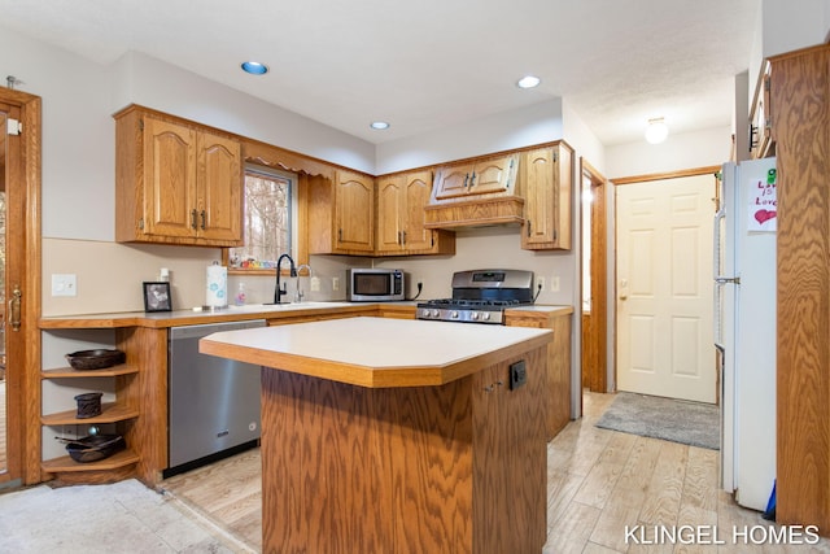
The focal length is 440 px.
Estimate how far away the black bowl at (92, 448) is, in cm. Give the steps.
Edge pixels: (68, 455), (125, 439)
Real size ≈ 32.4 cm
Size in the image = √((125 - 68)² + (455 - 439)²) = 59 px
Distance from the camera = focal length · real size / size in the image = 440 · 32.4 / 59 = 241.6 cm
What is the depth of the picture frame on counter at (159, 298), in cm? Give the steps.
Edge pixels: (157, 281), (157, 312)
Real size ≈ 20.2 cm
Size in the image = 312 - 281 = 31 px
Distance from the camera = focal length · real size / size in the image = 440 · 20.2 / 31 = 286.7 cm
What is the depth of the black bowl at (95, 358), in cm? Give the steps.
Edge pixels: (67, 361), (125, 357)
Real size ≈ 32.3 cm
Size in the image = √((125 - 67)² + (361 - 357)²) = 58 px
Distance from the camera = focal length · real size / size in the image = 440 · 32.3 / 58 = 245.0 cm
